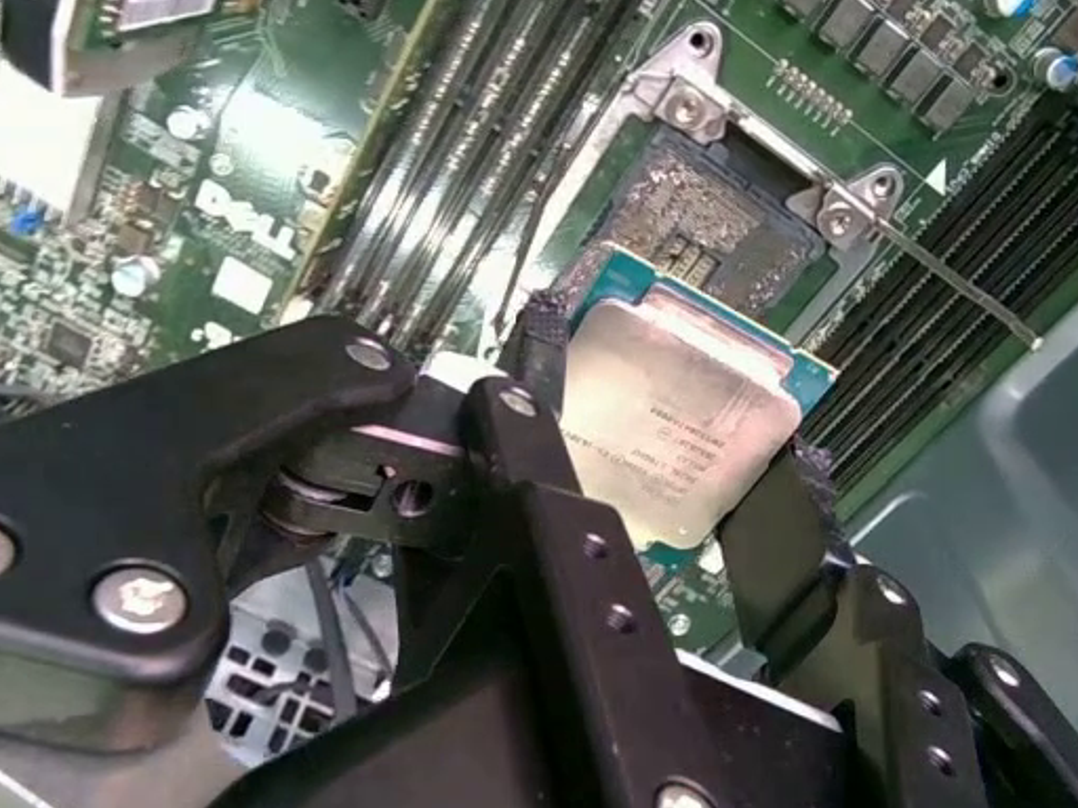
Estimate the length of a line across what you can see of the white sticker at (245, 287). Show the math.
True size ≈ 1.4 cm
Edge pixels: (217, 273), (266, 297)
Apparent size = √((266 - 217)² + (297 - 273)²) = 55 px
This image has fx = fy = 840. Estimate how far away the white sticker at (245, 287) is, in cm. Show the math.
Distance = focal length · true size / apparent size = 840 · 1.4 / 55 = 21.4 cm
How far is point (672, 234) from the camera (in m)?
0.21
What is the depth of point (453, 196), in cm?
20.5
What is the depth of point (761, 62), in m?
0.19
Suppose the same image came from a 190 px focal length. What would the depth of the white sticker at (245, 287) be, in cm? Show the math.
Distance = focal length · true size / apparent size = 190 · 1.4 / 55 = 4.8 cm
